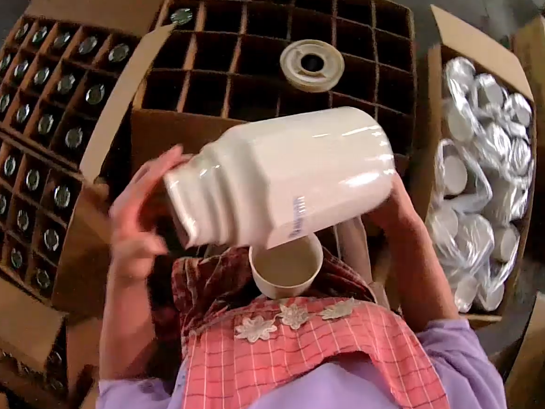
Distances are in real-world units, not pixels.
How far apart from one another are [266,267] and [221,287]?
74mm

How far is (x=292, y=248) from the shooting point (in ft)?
1.377

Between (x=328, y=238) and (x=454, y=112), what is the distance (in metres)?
0.501

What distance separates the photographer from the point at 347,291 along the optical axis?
1.360 feet

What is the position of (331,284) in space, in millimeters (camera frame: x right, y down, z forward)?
(87, 116, 409)

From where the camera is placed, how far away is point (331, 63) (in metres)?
0.578

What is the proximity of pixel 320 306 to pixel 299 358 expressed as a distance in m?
0.081

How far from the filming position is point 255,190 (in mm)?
244

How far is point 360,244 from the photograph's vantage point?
1.449ft

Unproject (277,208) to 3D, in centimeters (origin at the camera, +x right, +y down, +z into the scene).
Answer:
(0.4, 0.4, 24.9)

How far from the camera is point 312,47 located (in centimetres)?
59.0

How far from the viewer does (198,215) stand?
24.7 centimetres

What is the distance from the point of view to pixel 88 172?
0.491 meters

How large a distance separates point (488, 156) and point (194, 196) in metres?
0.707

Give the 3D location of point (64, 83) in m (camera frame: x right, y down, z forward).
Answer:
(-0.530, -0.322, 0.562)

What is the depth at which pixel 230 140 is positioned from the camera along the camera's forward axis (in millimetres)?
257
